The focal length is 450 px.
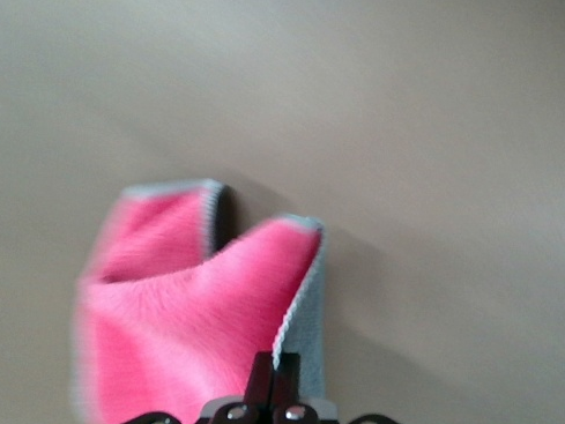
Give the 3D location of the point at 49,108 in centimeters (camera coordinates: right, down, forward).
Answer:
(-12.3, -5.5, 24.3)

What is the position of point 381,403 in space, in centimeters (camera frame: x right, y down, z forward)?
(5.2, 10.0, 22.9)

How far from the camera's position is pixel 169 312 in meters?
0.19

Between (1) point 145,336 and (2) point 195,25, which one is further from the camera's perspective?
(2) point 195,25

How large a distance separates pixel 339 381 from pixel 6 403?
20.1 cm

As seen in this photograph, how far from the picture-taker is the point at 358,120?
0.21 m

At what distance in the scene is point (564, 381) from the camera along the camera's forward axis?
210 mm

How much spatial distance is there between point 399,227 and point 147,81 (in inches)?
5.74

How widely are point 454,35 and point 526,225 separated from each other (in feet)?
0.31

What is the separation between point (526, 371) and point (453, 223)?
8.3 centimetres

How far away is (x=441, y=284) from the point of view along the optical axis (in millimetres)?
215

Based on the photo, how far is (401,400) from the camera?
0.743ft

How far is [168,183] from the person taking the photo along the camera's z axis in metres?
0.23

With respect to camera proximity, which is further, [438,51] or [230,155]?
[230,155]

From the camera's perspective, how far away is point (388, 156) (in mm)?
212

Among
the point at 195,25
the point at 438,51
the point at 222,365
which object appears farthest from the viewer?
the point at 195,25

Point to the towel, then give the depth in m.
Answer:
(179, 307), 0.189 m

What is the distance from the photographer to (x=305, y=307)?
0.17 meters
